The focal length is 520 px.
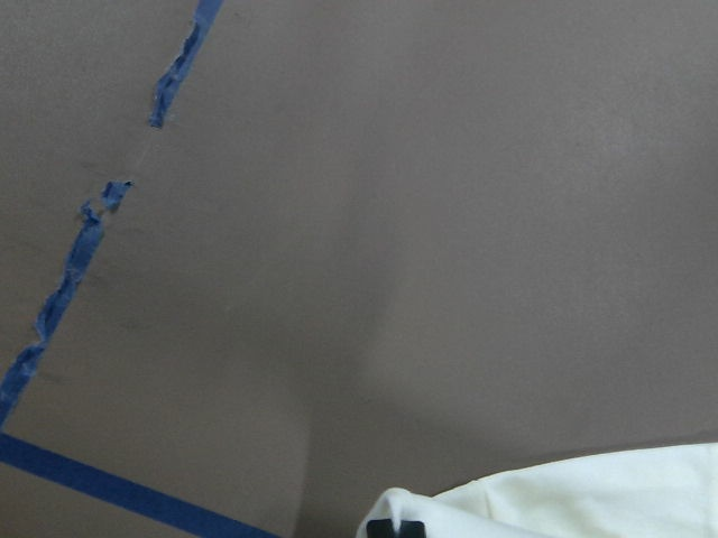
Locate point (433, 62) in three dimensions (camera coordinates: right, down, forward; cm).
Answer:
(3.6, -10.1, 25.2)

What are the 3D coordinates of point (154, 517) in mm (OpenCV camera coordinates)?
(-79, 94, 199)

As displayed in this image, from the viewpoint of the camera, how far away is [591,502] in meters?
0.214

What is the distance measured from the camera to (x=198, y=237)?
0.223 metres

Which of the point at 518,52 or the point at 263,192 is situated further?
the point at 518,52

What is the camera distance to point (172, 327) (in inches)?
8.43

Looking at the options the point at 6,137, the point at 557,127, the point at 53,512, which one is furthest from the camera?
the point at 557,127

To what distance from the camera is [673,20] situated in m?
0.271

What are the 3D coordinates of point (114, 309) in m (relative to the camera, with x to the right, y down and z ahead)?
(-0.100, 0.015, 0.213)

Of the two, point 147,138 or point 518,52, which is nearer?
point 147,138

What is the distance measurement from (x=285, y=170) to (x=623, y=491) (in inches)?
7.78

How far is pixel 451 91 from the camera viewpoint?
24.9 centimetres

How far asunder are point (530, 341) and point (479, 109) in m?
0.111

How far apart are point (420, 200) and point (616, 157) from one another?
0.100 meters

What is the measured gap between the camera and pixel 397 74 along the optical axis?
0.248m

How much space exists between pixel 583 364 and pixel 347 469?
11.2cm

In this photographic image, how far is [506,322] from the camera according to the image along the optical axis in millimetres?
229

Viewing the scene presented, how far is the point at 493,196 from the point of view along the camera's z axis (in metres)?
0.240

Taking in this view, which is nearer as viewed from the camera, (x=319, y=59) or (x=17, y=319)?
(x=17, y=319)

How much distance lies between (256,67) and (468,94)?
0.330ft

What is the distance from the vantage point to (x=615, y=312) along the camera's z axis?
0.235 meters

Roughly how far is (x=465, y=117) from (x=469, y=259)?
6.9 cm

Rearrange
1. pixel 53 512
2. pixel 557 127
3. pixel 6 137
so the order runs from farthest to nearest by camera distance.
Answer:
pixel 557 127 > pixel 6 137 > pixel 53 512
